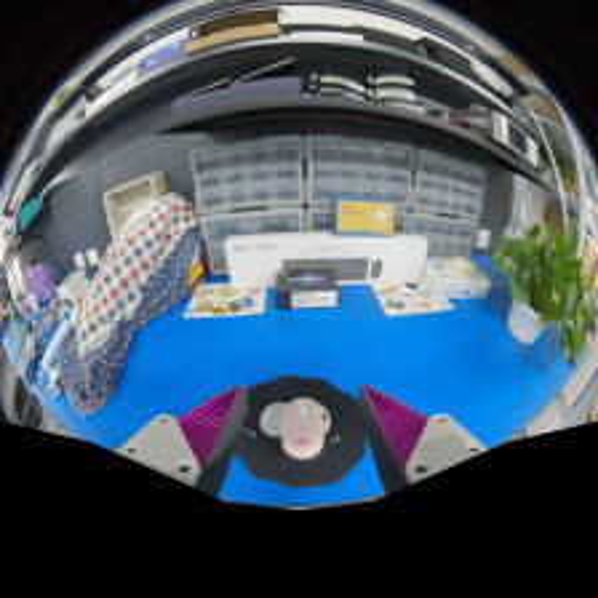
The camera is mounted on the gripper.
Tell me the distance between the camera and pixel (489, 294). (in cm) Return JSON.
Answer:
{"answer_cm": 57.7}
Tell me the distance between the camera and pixel (262, 332). (in cm) Return JSON.
Answer:
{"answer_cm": 49.8}
Tell me the distance between the camera and pixel (439, 193). (in cm) Return JSON.
Answer:
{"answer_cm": 53.3}
Tell me the distance between the camera and pixel (292, 399). (in cm) Return JSON.
Answer:
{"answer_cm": 35.9}
Tell me the distance between the camera and pixel (409, 361). (in cm) Return JSON.
Answer:
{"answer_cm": 41.1}
Tell me the distance between the camera and pixel (201, 249). (in cm) Return JSON.
Answer:
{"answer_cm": 63.7}
Could you estimate how far pixel (236, 294) is from the camera, in cm? Return JSON.
Answer:
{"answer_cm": 61.3}
